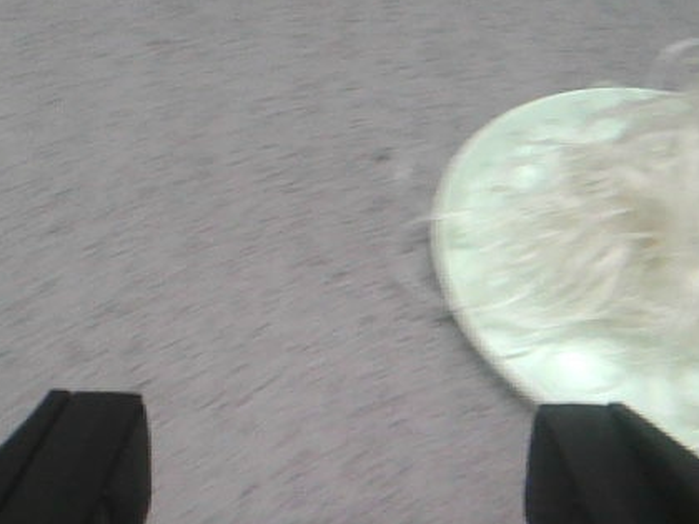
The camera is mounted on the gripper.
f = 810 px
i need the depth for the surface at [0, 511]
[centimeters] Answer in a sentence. From the lens, the surface at [0, 511] is about 8.5 centimeters away.
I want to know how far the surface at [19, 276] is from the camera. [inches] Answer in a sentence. Along the camera's viewing axis, the surface at [19, 276] is 13.0 inches out.
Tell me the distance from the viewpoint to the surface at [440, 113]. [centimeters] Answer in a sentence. The range from the camera to the surface at [440, 113] is 40.1 centimeters.
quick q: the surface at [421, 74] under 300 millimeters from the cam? no
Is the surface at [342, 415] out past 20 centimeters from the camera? yes
